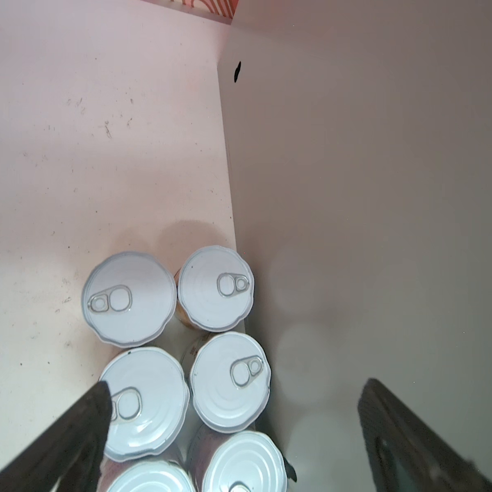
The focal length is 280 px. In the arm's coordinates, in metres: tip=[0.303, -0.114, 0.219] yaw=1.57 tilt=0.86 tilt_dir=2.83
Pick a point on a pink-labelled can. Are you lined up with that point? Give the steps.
Pink-labelled can: pixel (233, 462)
Where the gripper would land, going straight down: (170, 368)
Error right in the image ≈ 0.055 m
Error up in the image ≈ -0.067 m
Image right, in the arm's axes = (cos(yaw), sin(yaw)) = (cos(1.57), sin(1.57)) = (0.001, 1.000)
Image up, in the arm's axes = (-sin(yaw), cos(yaw)) = (-1.000, 0.001)
Move = error right * image right + error up * image up = 0.055 * (0.001, 1.000) + (-0.067) * (-1.000, 0.001) = (0.067, 0.055) m
Goal = tip + move = (0.303, -0.114) + (0.067, 0.055) = (0.370, -0.059) m
Length of the move = sqrt(0.067^2 + 0.055^2) = 0.087 m
Lined up (within 0.02 m)? 0.087 >= 0.02, so no
